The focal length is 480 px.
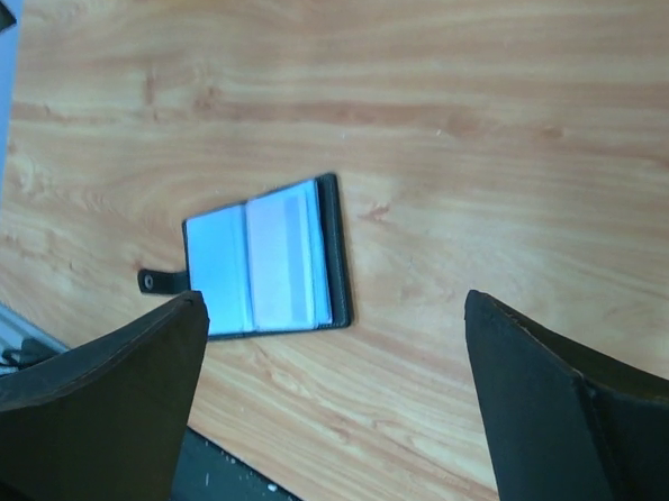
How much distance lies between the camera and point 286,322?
1.093 feet

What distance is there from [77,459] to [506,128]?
246 millimetres

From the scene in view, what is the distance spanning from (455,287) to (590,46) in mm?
140

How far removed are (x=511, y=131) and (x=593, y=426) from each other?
8.25 inches

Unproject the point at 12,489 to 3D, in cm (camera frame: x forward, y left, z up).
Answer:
(6.5, 4.3, -3.2)

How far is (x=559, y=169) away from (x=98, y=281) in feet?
1.459

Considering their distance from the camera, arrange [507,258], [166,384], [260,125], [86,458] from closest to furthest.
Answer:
[86,458] → [166,384] → [507,258] → [260,125]

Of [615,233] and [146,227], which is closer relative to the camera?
[615,233]

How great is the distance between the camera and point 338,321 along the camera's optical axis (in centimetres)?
30.9

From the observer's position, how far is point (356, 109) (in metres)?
0.316

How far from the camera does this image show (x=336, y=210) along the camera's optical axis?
0.319 metres

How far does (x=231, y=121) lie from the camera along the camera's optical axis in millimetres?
386

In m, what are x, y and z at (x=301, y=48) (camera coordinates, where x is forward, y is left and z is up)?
(0.344, 0.023, 0.145)

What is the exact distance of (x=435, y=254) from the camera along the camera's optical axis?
0.281 meters

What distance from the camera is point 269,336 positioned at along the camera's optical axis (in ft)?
1.167

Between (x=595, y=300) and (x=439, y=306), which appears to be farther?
(x=439, y=306)

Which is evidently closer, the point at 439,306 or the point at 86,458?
the point at 86,458

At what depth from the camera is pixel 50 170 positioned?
1.867ft

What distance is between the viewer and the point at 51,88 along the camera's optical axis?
0.573 m

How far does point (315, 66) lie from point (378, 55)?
5.2 centimetres

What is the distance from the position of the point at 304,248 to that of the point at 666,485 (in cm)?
27.5

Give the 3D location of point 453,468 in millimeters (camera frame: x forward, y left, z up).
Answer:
(271, -67, -123)

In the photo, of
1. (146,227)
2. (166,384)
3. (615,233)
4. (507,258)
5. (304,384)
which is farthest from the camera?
(146,227)
